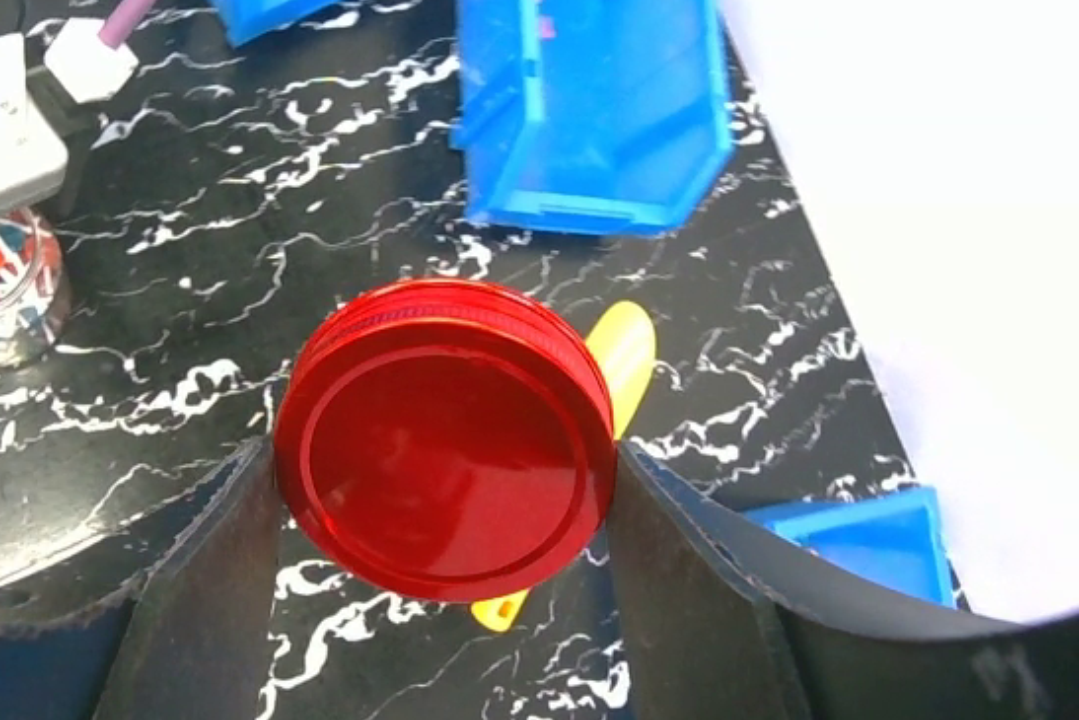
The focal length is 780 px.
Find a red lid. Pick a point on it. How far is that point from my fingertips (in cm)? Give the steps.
Where the fingertips would meet: at (446, 454), depth ≈ 14.9 cm
Red lid: at (444, 448), depth ≈ 13.8 cm
Forward = object depth − fingertip depth = 13.8 − 14.9 = -1.1 cm
Right of the fingertips ≈ 0.0 cm
Down from the fingertips ≈ -0.2 cm
Straight-line distance = √(forward² + right² + down²) = √((-1.1)² + 0.0² + (-0.2)²) = 1.1 cm
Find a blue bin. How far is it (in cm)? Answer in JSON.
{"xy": [594, 113], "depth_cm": 59.0}
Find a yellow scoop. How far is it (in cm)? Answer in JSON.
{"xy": [620, 340], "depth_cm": 51.0}
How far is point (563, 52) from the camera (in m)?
0.59
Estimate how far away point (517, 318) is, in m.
0.13
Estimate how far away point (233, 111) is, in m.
0.48
